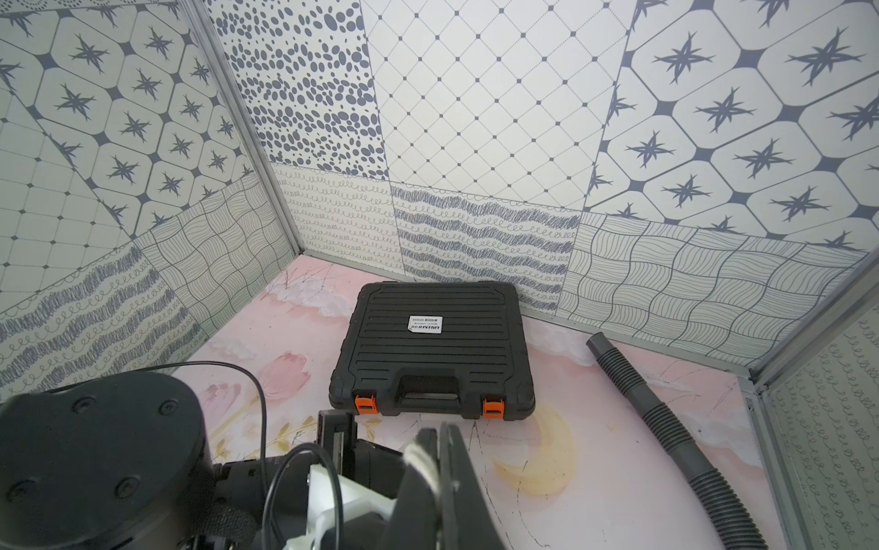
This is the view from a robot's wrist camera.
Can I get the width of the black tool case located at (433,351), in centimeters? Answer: around 36.0 cm
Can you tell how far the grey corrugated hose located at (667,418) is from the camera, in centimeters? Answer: around 50.9 cm
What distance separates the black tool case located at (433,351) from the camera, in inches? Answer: around 23.2 in
